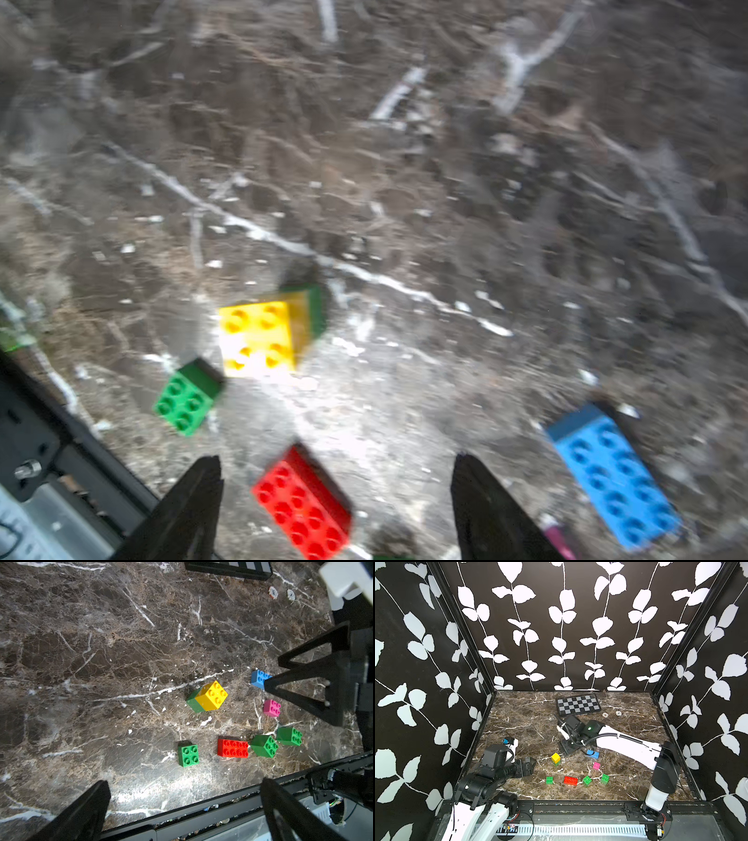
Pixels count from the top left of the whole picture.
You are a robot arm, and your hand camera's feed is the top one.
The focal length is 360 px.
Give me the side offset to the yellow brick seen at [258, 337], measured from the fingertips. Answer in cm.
left by 4.0
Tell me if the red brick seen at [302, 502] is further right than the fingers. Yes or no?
No
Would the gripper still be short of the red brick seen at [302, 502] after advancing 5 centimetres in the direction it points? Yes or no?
Yes
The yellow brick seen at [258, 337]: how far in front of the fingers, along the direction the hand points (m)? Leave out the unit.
0.090
